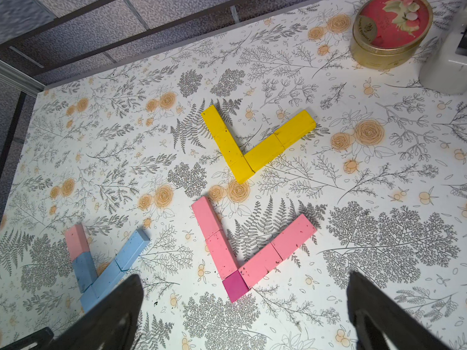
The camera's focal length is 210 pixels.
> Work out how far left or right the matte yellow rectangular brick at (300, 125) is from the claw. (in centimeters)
right by 9.0 cm
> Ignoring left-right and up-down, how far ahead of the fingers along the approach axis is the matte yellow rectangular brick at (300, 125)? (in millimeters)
approx. 265 mm
